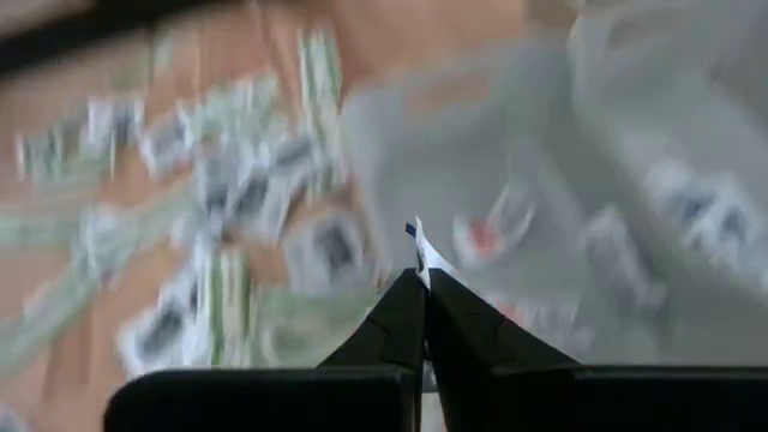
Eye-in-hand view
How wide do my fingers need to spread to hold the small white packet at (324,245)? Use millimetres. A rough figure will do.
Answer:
53 mm
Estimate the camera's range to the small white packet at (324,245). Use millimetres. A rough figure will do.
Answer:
266 mm
